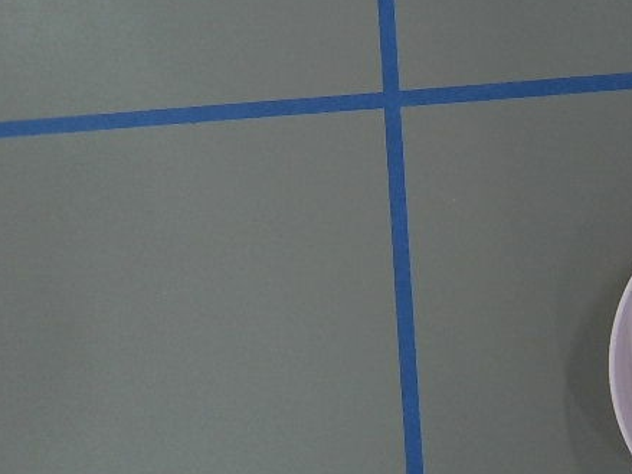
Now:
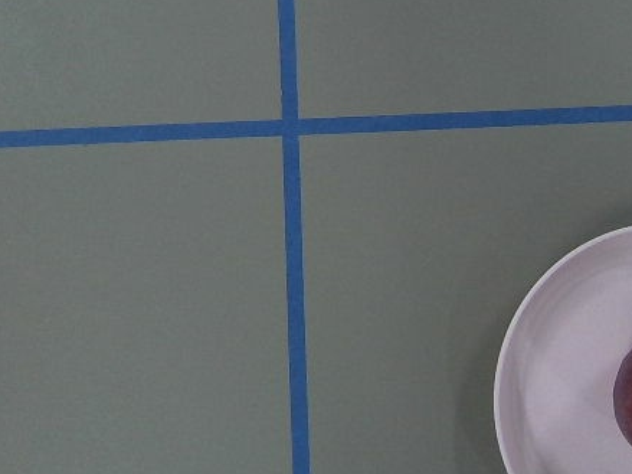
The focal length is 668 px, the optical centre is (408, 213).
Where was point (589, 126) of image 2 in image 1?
out of view
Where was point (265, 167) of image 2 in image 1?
[368, 140]
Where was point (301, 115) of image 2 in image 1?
[402, 87]
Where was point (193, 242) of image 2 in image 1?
[301, 216]
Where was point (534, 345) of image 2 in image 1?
out of view
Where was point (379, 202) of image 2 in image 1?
[483, 171]
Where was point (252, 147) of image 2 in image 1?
[355, 120]
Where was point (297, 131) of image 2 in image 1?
[398, 103]
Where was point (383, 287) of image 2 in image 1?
[490, 256]
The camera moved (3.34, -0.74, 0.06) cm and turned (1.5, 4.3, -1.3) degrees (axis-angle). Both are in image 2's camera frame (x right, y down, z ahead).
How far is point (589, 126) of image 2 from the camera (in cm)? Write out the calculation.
Match in image 1: out of view, so can't triangulate
Depth by eye ~ 41.5 cm
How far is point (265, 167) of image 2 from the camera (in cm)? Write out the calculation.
Match in image 1: (368, 140)
Lens distortion: small
Corrected for the turn = (368, 140) rotated by (-1.5, -4.3, 1.3) degrees = (319, 156)
Parallax in x = 319 - 265 = 54 px
Pixels from centre = 319 - 408 = -89 px
Depth = (focal length * move right - pixels from centre * move ahead) / parallax = (668 * 3.34 - (-89) * 0.06) / 54 = (2231.12 - (-5.34)) / 54 = 2236.46 / 54 = 41.4 cm
